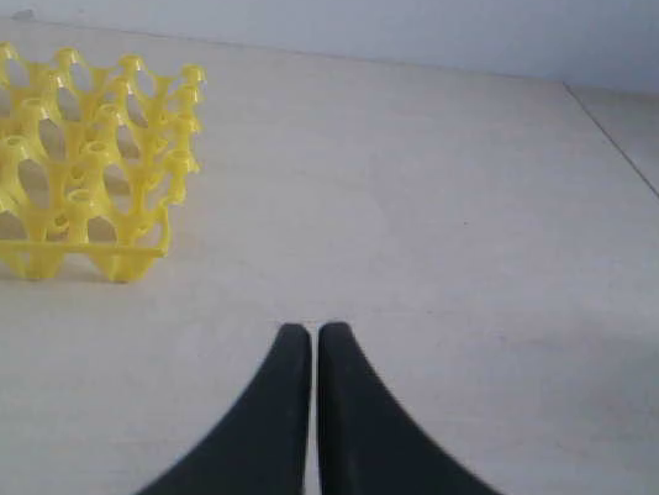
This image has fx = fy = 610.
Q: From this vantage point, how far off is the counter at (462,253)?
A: Looks like 435 millimeters.
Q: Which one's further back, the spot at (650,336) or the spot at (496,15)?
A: It would be the spot at (496,15).
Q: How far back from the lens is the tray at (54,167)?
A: About 400 millimeters.
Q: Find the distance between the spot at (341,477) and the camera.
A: The camera is 78 millimeters from the spot at (341,477).
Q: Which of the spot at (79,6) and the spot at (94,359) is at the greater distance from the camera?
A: The spot at (79,6).
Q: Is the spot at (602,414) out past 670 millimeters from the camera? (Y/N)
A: N
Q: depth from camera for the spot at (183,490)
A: The spot at (183,490) sits about 66 millimeters away.
